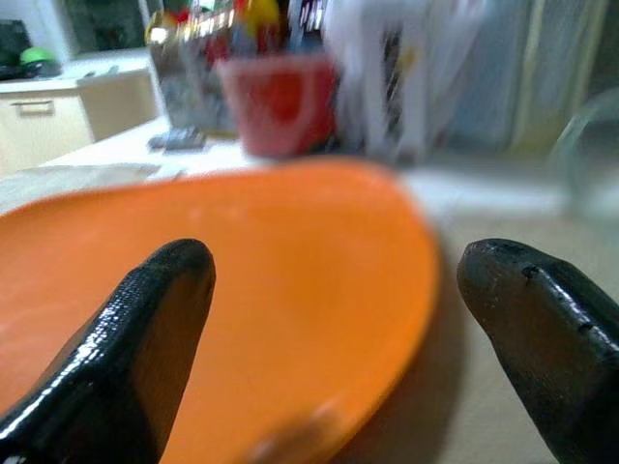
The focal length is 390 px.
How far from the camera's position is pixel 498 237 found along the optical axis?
19.6 cm

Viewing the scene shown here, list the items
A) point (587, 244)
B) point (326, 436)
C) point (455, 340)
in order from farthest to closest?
point (587, 244) > point (455, 340) > point (326, 436)

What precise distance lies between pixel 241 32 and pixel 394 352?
1.212 feet

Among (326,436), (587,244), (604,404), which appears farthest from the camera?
(587,244)

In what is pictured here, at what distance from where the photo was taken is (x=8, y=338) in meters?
0.155

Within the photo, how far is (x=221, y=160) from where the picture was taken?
0.370 metres

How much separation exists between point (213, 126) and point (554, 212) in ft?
1.169

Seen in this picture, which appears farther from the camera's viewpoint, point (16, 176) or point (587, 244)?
point (16, 176)

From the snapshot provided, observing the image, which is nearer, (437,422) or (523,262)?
(523,262)

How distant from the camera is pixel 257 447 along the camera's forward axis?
105 mm

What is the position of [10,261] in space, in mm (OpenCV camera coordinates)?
(-160, 19, 208)

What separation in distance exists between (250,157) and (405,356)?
0.278 metres

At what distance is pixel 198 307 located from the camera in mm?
89

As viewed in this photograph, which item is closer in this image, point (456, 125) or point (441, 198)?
point (441, 198)

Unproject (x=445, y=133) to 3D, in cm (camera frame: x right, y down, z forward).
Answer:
(11.8, -8.1, 34.1)

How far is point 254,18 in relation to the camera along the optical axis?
40.2 centimetres

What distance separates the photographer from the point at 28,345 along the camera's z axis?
0.151 meters

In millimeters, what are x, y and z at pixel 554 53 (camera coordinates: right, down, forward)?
(180, -127, 286)

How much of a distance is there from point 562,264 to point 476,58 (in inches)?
11.04

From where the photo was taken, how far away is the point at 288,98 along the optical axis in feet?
1.052

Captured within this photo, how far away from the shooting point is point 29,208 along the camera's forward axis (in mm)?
237

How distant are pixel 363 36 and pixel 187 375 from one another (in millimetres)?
264

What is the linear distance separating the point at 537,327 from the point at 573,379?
0.034ft
